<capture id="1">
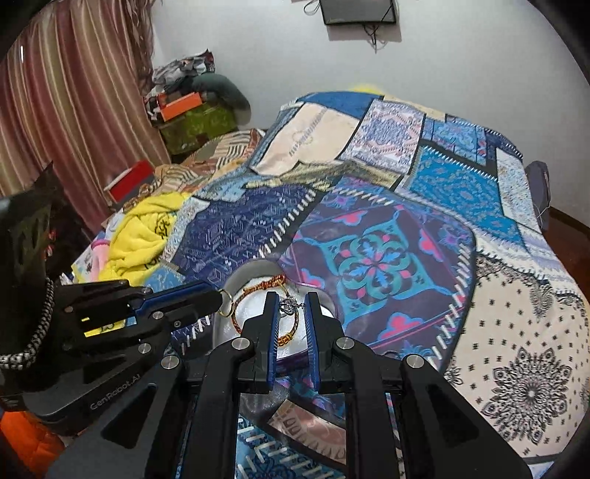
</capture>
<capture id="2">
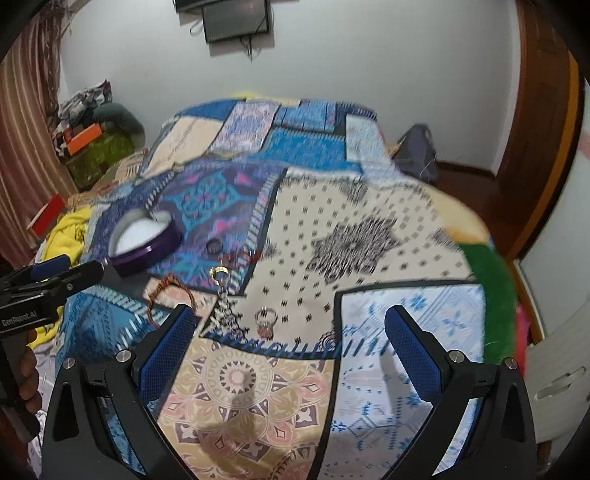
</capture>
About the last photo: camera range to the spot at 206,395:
14 centimeters
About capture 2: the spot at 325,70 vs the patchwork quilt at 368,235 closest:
the patchwork quilt at 368,235
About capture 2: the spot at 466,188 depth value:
128 centimeters
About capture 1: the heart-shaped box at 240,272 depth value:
19 centimeters
